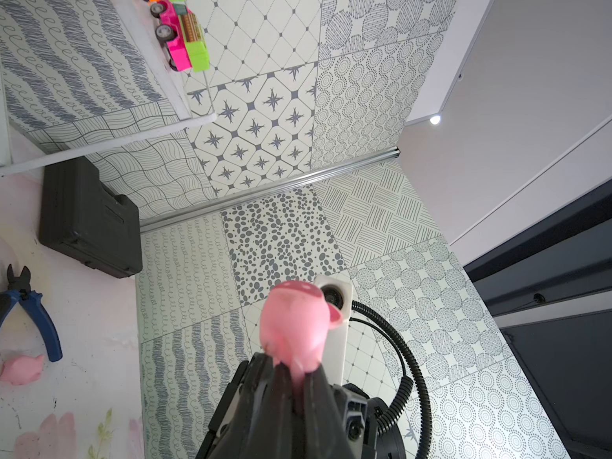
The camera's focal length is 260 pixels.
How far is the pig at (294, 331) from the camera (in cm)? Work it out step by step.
True span ≈ 2.3 cm
Edge pixels: (261, 314), (323, 347)
Span in pixels = √((323 - 261)² + (347 - 314)²) = 70 px
Depth = focal length × true span / span in pixels = 260 × 2.3 / 70 = 8.5 cm
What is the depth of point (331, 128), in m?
0.80
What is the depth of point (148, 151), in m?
0.66
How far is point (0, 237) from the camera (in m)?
0.39
